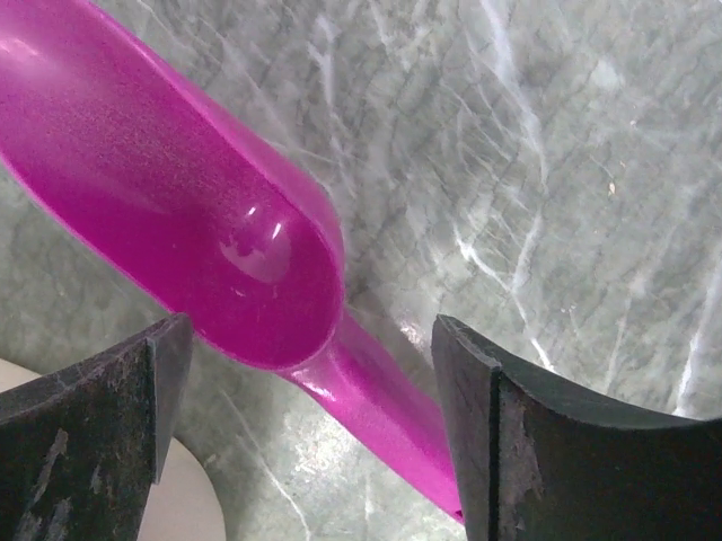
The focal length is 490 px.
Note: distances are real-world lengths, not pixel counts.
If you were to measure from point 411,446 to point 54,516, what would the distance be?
10.9 centimetres

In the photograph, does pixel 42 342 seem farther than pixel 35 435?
Yes

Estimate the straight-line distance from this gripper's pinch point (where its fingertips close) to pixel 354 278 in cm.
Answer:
3.7

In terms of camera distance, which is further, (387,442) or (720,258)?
(720,258)

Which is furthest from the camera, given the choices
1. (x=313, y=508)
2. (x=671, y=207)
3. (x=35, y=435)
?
(x=313, y=508)

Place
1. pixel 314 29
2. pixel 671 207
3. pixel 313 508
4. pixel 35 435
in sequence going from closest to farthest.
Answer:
pixel 35 435, pixel 314 29, pixel 671 207, pixel 313 508

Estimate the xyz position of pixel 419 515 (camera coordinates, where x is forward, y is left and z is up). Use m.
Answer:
(0.216, -0.025, -0.107)

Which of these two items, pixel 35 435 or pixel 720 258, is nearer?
pixel 35 435

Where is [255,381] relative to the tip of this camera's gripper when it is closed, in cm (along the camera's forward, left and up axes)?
(4.5, 2.7, -2.6)

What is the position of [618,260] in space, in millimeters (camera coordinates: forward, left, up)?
(180, -92, 3)

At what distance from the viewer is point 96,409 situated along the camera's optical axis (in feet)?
0.29

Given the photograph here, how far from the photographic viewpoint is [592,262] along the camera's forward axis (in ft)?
0.59

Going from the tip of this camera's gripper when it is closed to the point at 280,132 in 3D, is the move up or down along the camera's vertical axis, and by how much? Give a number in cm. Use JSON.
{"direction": "up", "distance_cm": 6.4}

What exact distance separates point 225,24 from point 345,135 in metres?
0.05

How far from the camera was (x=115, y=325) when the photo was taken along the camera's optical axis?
18.4cm

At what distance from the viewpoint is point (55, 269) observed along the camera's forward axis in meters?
0.18

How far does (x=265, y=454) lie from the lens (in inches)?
8.07

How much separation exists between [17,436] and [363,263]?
126 mm

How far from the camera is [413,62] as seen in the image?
0.516 feet

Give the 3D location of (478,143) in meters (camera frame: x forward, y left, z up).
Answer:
(0.166, -0.039, 0.042)

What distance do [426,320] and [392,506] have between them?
89 millimetres

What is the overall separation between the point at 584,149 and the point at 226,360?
0.15 meters

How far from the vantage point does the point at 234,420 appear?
0.20 m

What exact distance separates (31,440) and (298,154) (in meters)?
0.12

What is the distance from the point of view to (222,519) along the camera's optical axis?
213mm

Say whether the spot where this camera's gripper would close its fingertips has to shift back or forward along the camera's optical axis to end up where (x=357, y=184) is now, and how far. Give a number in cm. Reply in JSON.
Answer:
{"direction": "forward", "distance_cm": 2.1}

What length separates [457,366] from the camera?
12.2cm
